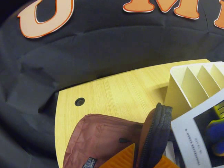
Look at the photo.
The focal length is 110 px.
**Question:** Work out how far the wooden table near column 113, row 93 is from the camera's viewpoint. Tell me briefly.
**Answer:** Around 53.9 centimeters.

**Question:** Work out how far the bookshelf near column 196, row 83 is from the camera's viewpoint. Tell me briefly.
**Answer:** Around 29.9 centimeters.

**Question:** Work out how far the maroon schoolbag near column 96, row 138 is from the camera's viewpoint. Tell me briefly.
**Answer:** Around 27.3 centimeters.

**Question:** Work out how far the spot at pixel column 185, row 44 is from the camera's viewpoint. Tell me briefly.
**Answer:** Around 51.8 centimeters.

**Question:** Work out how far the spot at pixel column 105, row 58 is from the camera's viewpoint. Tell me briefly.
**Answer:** Around 52.0 centimeters.

